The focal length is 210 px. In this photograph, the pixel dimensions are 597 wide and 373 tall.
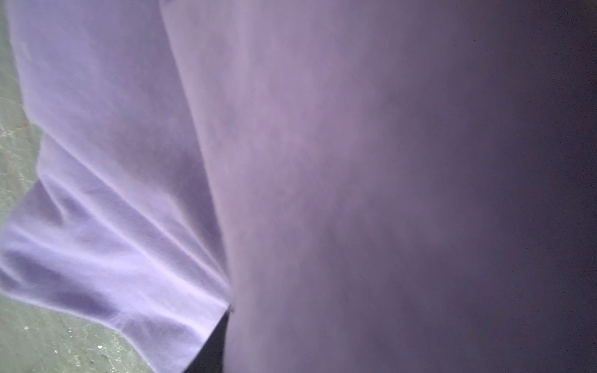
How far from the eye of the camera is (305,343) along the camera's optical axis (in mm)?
66

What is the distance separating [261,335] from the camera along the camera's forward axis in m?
0.071

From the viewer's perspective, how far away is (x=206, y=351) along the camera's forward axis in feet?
0.201

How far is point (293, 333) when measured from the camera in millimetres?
86

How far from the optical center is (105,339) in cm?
25.4

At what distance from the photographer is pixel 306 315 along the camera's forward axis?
91mm

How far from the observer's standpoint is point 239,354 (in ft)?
0.246

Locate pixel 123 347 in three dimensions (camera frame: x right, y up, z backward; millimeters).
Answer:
(-193, -180, -249)

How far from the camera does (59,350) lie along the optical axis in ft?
1.027

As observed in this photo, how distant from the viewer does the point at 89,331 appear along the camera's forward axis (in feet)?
0.847
